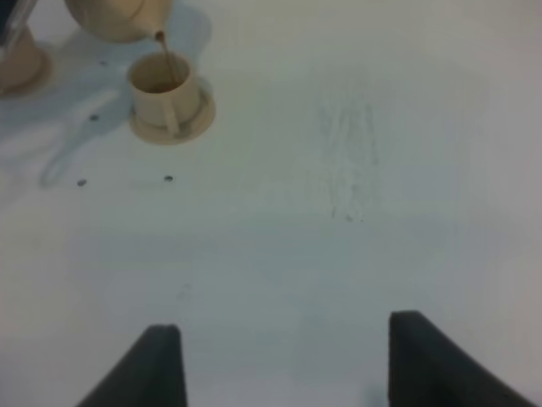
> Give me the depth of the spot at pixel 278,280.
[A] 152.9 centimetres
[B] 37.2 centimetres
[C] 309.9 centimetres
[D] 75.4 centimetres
B
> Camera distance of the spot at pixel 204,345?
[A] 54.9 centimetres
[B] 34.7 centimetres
B
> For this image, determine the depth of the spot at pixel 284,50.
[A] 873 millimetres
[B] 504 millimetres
B
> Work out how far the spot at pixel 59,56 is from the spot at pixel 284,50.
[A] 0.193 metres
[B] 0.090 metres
A
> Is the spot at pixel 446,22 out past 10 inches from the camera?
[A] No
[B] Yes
B
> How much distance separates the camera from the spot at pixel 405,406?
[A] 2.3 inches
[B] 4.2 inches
B
